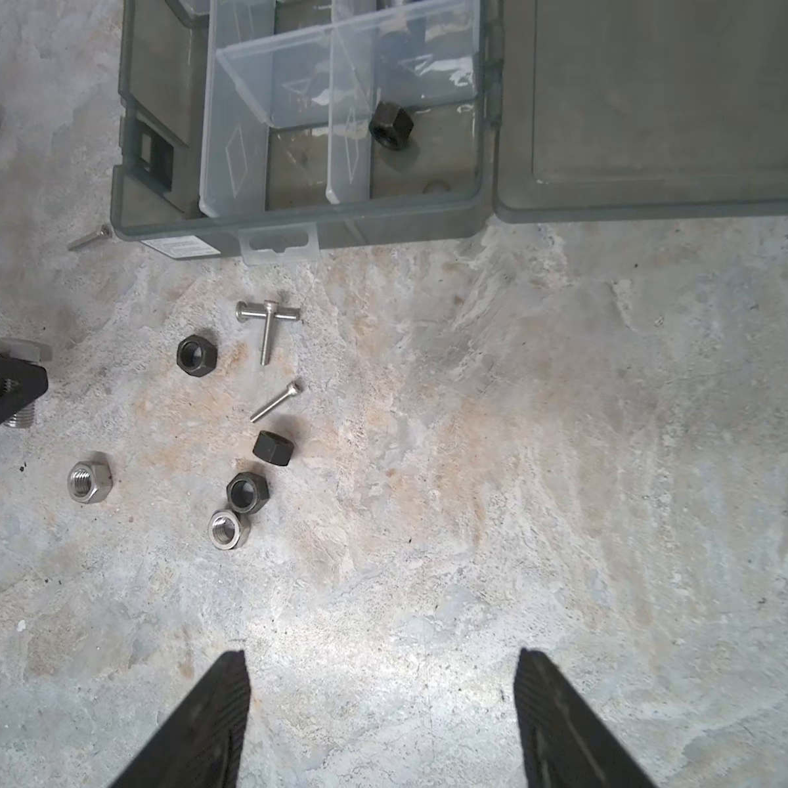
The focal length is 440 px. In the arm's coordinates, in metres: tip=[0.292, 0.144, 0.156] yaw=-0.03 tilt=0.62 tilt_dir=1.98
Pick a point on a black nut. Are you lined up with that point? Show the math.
Black nut: at (392, 125)
Where the gripper would land if lowered vertically: (454, 550)
Gap right in the picture ≈ -0.023 m
Gap up in the picture ≈ 0.203 m
Picture right, in the arm's axes = (cos(yaw), sin(yaw)) = (cos(-0.03), sin(-0.03)) = (1.000, -0.030)
Picture up, in the arm's axes = (-sin(yaw), cos(yaw)) = (0.030, 1.000)
Move = gap right · picture right + gap up · picture up = -0.023 · (1.000, -0.030) + 0.203 · (0.030, 1.000) = (-0.017, 0.204) m
Target = tip + move = (0.292, 0.144) + (-0.017, 0.204) = (0.275, 0.348) m
Length of the move = √((-0.017)² + 0.204²) = 0.205 m
Lined up (within 0.02 m)? 0.205 ≥ 0.02, so no
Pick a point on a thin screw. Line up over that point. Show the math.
Thin screw: at (91, 239)
Where the gripper would land if lowered vertically: (454, 550)
Gap right in the picture ≈ -0.242 m
Gap up in the picture ≈ 0.187 m
Picture right, in the arm's axes = (cos(yaw), sin(yaw)) = (cos(-0.03), sin(-0.03)) = (1.000, -0.030)
Picture up, in the arm's axes = (-sin(yaw), cos(yaw)) = (0.030, 1.000)
Move = gap right · picture right + gap up · picture up = -0.242 · (1.000, -0.030) + 0.187 · (0.030, 1.000) = (-0.236, 0.194) m
Target = tip + move = (0.292, 0.144) + (-0.236, 0.194) = (0.056, 0.338) m
Length of the move = √((-0.236)² + 0.194²) = 0.306 m
Already lined up (within 0.02 m)? 0.306 ≥ 0.02, so no
